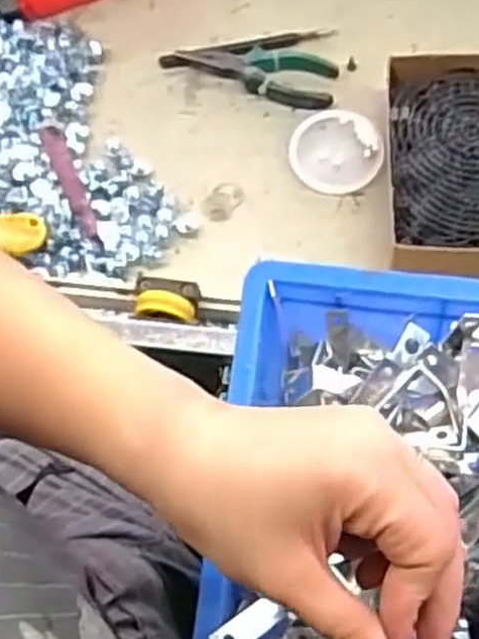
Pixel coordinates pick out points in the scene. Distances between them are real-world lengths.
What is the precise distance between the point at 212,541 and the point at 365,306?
0.260 m

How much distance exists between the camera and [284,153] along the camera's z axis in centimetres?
79.0

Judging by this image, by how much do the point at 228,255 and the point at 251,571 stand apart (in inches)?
20.75

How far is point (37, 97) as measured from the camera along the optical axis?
842mm

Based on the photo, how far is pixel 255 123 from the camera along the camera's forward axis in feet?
2.680

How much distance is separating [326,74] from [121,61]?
0.208 meters

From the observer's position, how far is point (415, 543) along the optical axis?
0.231 meters

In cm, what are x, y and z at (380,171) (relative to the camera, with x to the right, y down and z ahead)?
(14.0, -13.8, 77.0)

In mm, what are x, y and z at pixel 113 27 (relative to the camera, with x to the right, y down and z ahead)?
(-119, -286, 886)

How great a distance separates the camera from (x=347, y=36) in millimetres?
845

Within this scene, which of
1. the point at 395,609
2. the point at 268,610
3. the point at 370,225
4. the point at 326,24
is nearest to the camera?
the point at 395,609

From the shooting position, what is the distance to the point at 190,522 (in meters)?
0.258

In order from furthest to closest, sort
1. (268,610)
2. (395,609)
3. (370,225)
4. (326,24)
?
(326,24) → (370,225) → (268,610) → (395,609)

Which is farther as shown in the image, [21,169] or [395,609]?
[21,169]

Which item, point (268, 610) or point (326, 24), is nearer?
point (268, 610)

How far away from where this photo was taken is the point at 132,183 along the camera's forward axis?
2.590 feet

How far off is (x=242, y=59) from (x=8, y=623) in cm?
68.2

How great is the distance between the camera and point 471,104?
75.2 cm

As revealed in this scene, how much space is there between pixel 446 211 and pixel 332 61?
0.219m

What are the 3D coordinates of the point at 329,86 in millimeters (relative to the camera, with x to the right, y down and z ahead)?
(95, -226, 825)

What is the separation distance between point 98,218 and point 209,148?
12.9cm

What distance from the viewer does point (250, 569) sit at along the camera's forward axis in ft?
0.809
